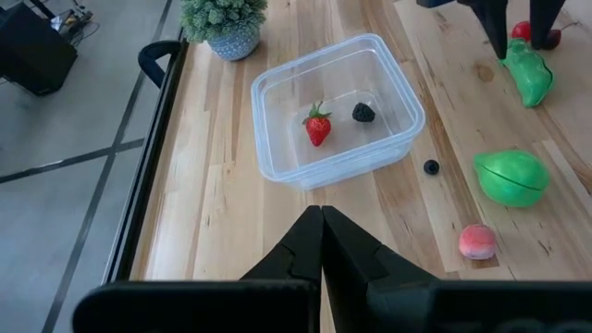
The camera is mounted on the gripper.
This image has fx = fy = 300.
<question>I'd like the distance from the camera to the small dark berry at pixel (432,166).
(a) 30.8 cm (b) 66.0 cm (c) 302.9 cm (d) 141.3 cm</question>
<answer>a</answer>
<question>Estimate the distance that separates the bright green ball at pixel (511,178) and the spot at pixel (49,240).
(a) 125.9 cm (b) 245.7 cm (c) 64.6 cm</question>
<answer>b</answer>
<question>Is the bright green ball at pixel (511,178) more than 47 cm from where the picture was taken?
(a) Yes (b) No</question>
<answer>b</answer>
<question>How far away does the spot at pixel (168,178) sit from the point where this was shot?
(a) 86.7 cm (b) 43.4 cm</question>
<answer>b</answer>
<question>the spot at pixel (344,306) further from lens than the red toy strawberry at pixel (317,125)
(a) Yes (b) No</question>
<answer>b</answer>
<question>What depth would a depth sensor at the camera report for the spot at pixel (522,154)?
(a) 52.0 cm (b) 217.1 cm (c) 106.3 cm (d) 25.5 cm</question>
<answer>d</answer>
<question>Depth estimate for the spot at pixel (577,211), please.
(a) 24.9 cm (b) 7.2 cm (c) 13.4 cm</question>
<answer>a</answer>
